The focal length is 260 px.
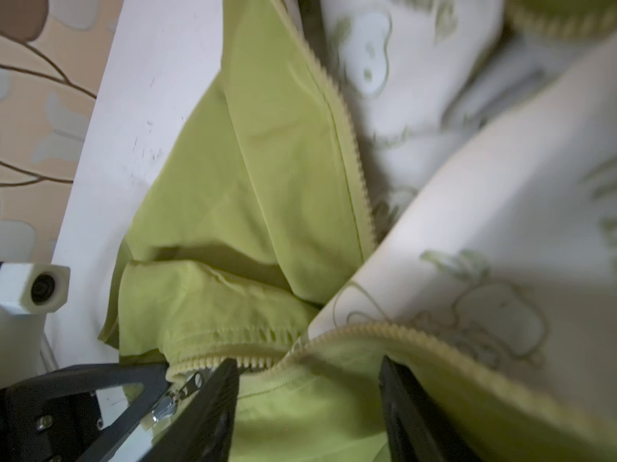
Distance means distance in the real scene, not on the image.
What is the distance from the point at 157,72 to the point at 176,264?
22.6 centimetres

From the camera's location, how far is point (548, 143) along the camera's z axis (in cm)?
5.9

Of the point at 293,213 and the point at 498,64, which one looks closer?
the point at 498,64

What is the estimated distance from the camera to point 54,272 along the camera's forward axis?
186 millimetres

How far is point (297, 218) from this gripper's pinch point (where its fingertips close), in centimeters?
6.7

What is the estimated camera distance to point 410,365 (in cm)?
8.1

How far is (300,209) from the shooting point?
0.132 m

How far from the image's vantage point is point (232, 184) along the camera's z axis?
0.601ft

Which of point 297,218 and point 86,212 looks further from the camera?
point 86,212

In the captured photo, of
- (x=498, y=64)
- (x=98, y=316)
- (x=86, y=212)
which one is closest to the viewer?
(x=498, y=64)

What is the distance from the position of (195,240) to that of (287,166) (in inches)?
3.91

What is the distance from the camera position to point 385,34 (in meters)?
0.093

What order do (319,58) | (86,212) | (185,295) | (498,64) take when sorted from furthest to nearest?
(86,212) → (185,295) → (319,58) → (498,64)

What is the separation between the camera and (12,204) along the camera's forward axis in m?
0.390

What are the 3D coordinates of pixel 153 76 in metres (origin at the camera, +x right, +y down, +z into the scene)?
(-0.171, -0.160, 0.283)

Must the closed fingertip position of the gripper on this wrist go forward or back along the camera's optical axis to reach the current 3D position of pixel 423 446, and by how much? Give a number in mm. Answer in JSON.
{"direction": "back", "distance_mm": 37}

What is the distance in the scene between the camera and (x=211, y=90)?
183 mm

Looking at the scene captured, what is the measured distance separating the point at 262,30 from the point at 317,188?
0.262 ft

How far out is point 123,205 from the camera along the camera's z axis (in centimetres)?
29.1

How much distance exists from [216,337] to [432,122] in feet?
0.464

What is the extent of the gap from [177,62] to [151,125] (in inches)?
2.62

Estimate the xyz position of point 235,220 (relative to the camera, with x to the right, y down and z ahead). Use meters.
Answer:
(-0.050, -0.007, 0.178)

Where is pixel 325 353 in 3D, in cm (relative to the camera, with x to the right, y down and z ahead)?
(0.7, 4.5, 10.3)

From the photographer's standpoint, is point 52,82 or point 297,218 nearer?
point 297,218

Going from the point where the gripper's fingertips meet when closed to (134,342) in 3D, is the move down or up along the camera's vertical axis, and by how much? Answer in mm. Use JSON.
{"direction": "down", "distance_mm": 20}

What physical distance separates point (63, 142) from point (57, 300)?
1.162 feet

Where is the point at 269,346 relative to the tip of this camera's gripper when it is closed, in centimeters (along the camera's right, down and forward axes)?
(-2.0, 0.8, 4.2)
